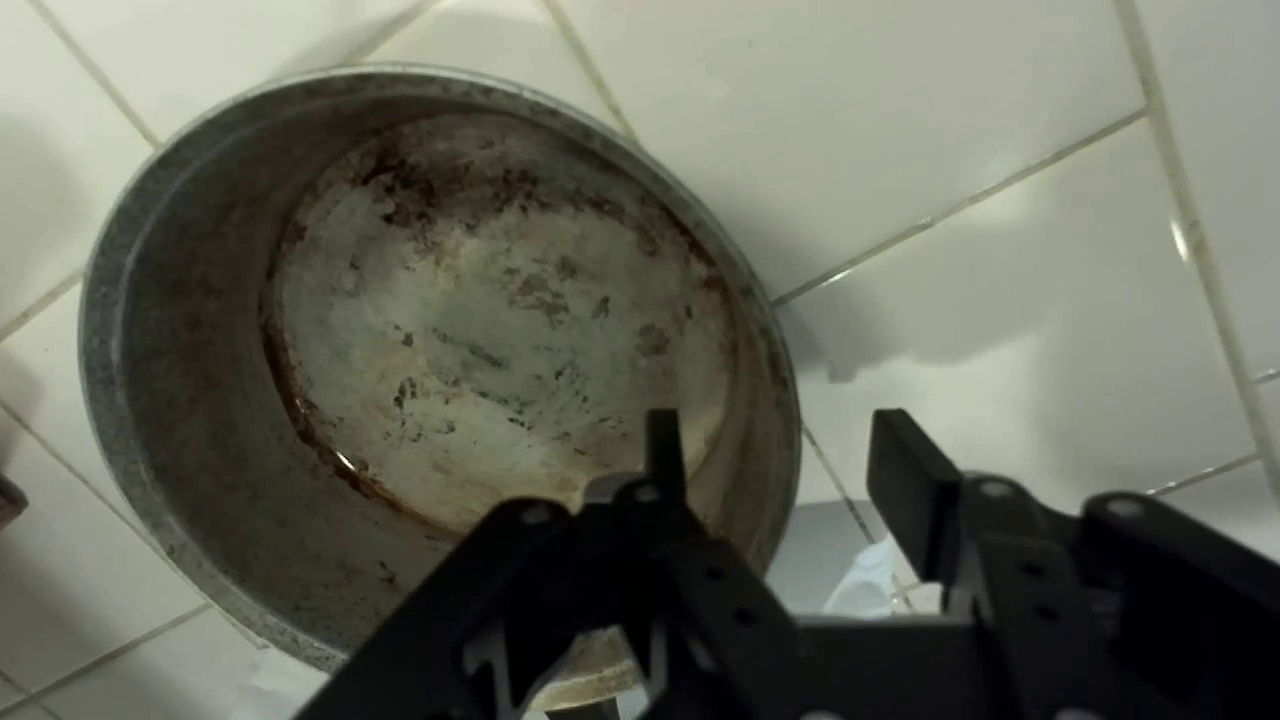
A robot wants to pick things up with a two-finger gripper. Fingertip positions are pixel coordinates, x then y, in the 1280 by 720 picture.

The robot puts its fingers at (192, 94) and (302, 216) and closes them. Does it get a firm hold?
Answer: Yes

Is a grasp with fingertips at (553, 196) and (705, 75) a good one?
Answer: Yes

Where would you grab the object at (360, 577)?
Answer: [[140, 117], [288, 280]]

